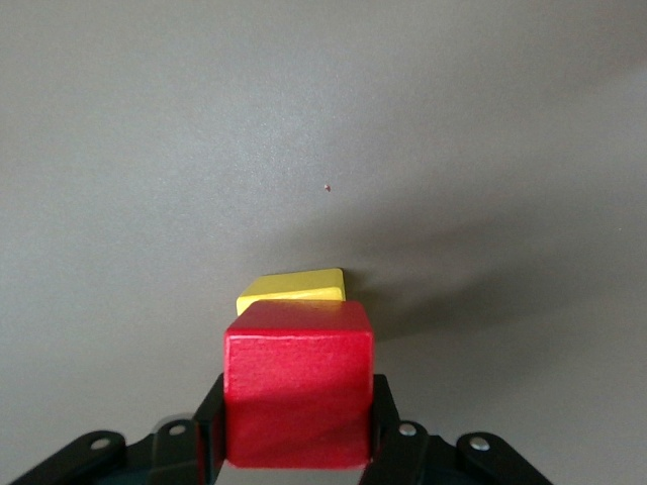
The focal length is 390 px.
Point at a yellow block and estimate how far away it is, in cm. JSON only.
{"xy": [291, 288], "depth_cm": 19.4}
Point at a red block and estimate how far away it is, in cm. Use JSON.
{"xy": [298, 384], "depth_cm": 13.3}
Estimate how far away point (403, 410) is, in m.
0.23
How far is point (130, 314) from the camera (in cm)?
23.1
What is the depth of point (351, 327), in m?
0.14
